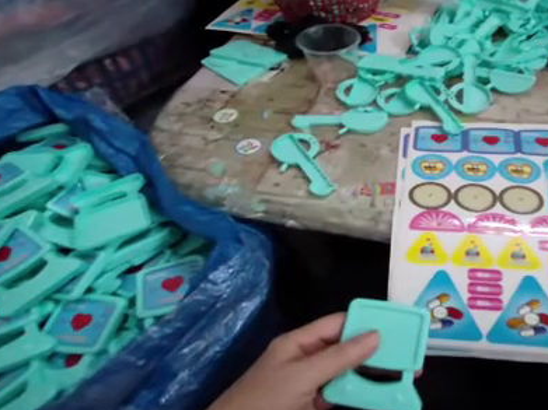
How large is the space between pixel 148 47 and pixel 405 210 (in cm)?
64.5

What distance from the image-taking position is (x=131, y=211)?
0.42 meters

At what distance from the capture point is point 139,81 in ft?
2.68

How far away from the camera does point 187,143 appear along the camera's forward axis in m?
0.47

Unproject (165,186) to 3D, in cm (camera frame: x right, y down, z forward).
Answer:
(-9.2, -2.4, 42.8)

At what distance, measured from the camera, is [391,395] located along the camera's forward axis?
11.74 inches

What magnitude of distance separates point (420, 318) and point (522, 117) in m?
0.27

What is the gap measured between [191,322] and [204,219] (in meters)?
0.09

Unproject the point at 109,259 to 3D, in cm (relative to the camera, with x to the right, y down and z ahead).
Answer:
(-12.3, 5.3, 40.5)

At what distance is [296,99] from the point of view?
0.48 m

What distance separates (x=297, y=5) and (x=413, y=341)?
0.48 metres

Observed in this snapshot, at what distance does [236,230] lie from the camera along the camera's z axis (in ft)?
1.17

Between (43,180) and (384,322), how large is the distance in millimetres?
339

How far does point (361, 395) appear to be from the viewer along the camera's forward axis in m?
0.30

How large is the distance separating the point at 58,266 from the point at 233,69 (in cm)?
31.0

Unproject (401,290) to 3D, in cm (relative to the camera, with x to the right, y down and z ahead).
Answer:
(9.6, 8.6, 33.7)

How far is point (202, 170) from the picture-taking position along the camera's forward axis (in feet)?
1.47

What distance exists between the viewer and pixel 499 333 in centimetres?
31.1
